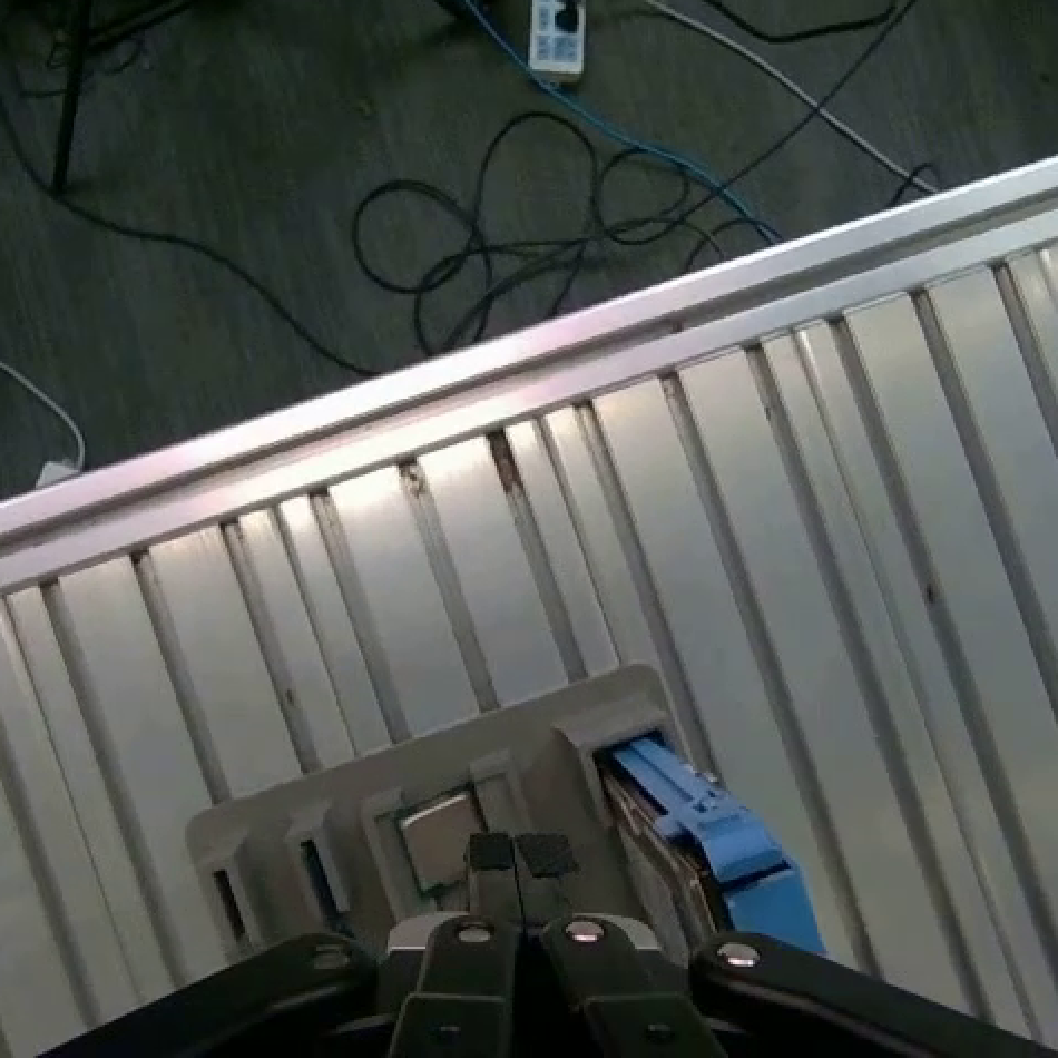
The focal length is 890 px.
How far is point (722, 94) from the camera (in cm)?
125.6
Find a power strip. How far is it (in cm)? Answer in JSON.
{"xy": [557, 50], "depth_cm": 122.5}
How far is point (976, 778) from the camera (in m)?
0.385
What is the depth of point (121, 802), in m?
0.373
